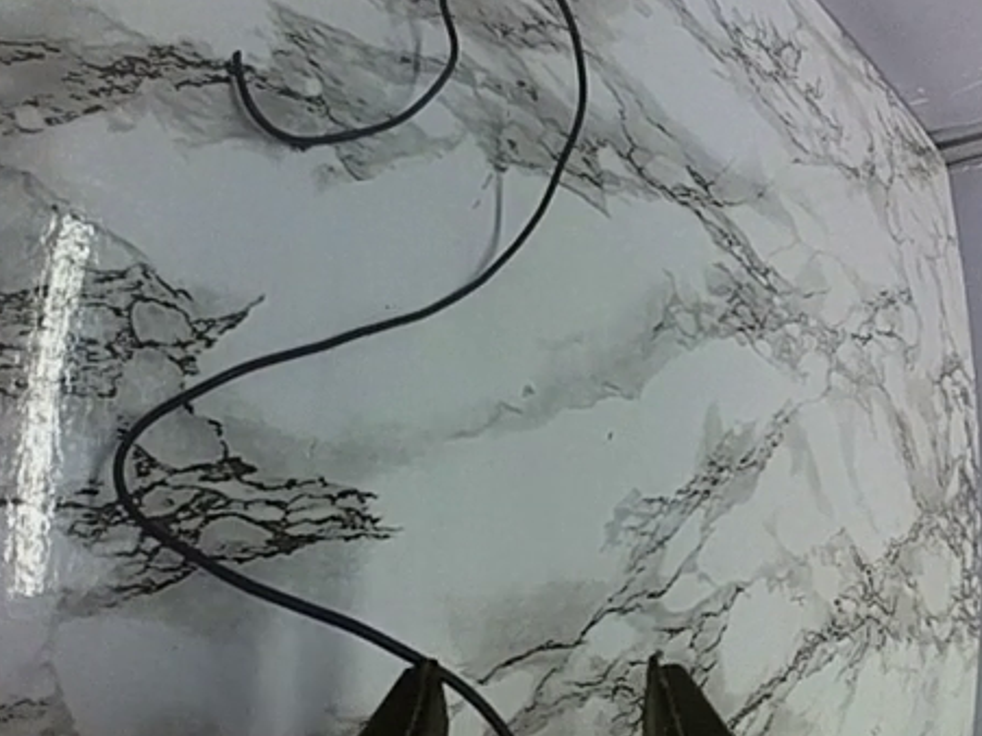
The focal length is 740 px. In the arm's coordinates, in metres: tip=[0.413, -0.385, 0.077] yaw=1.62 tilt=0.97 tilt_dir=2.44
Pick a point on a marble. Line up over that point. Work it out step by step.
Marble: pixel (686, 443)
Where the gripper would land: (319, 626)
Error right in the image: about 0.131 m
Error up in the image: about 0.042 m
Image right, in the arm's axes = (cos(yaw), sin(yaw)) = (cos(1.62), sin(1.62)) = (-0.049, 0.999)
Image up, in the arm's axes = (-sin(yaw), cos(yaw)) = (-0.999, -0.049)
Move = error right * image right + error up * image up = 0.131 * (-0.049, 0.999) + 0.042 * (-0.999, -0.049) = (-0.048, 0.129) m
Target = tip + move = (0.413, -0.385) + (-0.048, 0.129) = (0.365, -0.256) m
Length of the move = sqrt((-0.048)^2 + 0.129^2) = 0.138 m
Already lined up (within 0.02 m)? 0.138 >= 0.02, so no
